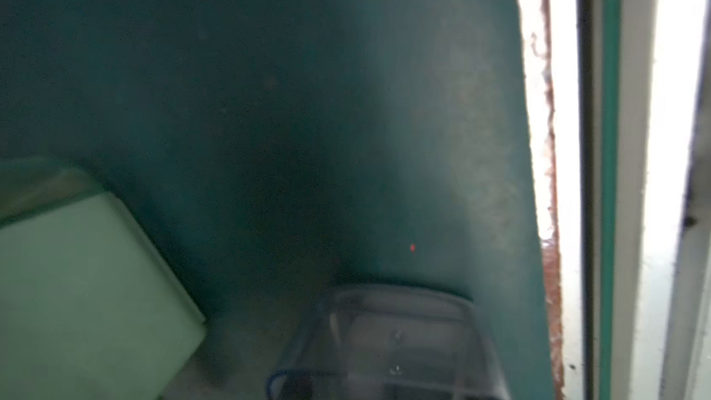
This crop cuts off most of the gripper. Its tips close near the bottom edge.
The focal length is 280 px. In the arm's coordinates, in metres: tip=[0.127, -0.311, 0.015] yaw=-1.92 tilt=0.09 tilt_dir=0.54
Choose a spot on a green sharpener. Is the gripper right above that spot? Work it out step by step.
Green sharpener: at (81, 316)
Where the gripper would land: (394, 375)
Gap right in the picture ~ -0.071 m
Gap up in the picture ~ 0.042 m
Picture right, in the arm's axes = (cos(yaw), sin(yaw)) = (cos(-1.92), sin(-1.92)) = (-0.342, -0.940)
Picture up, in the arm's axes = (-sin(yaw), cos(yaw)) = (0.940, -0.342)
Move = gap right * picture right + gap up * picture up = -0.071 * (-0.342, -0.940) + 0.042 * (0.940, -0.342) = (0.064, 0.052) m
Goal = tip + move = (0.127, -0.311) + (0.064, 0.052) = (0.191, -0.259) m
Length of the move = sqrt(0.064**2 + 0.052**2) = 0.082 m
Lined up (within 0.02 m)? 0.082 >= 0.02, so no
